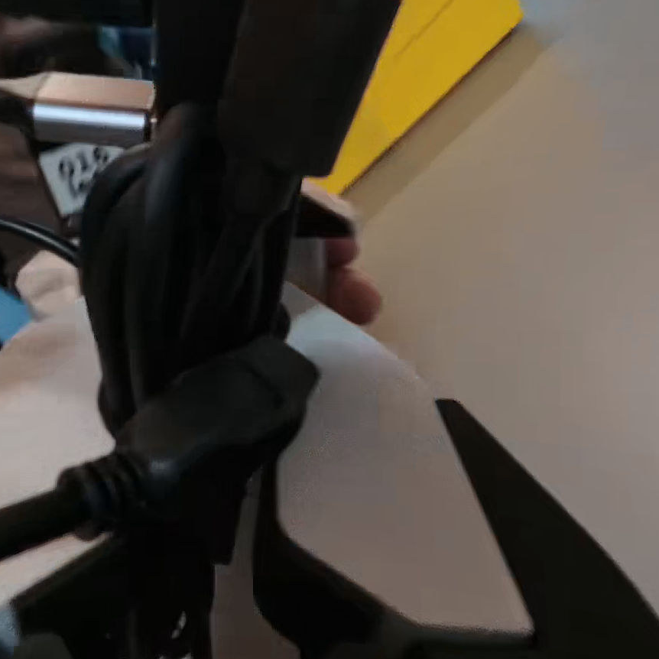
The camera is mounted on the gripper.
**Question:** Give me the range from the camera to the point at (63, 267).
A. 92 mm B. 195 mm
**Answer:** B

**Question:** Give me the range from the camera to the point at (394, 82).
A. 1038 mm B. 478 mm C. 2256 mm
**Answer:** B

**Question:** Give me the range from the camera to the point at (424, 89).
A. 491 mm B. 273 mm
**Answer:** A

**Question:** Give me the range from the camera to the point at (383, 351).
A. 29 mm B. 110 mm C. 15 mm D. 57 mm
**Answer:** B

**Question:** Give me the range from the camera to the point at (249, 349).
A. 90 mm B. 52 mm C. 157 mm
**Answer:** A

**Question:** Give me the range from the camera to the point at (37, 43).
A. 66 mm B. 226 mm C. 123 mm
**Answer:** B

